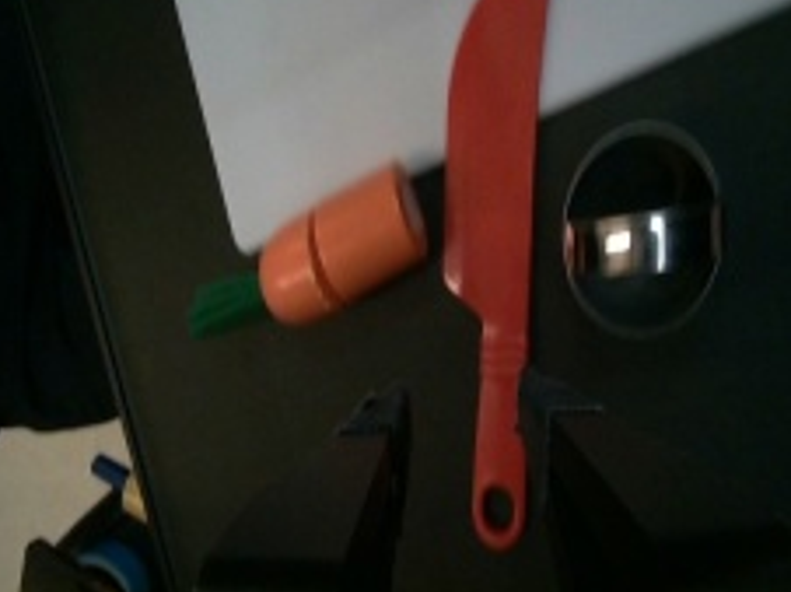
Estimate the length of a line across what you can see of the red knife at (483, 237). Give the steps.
Actual size: about 4.0 cm
Endpoints: (445, 235), (529, 240)
Apparent size = sqrt((529 - 445)^2 + (240 - 235)^2) = 84 px
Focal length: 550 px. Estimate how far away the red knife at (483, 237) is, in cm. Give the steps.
Depth = focal length * actual size / apparent size = 550 * 4.0 / 84 = 26.2 cm
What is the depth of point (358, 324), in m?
0.28
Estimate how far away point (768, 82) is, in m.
0.22
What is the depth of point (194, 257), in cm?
30.5
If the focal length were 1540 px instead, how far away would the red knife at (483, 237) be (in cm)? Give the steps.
Depth = focal length * actual size / apparent size = 1540 * 4.0 / 84 = 73.3 cm
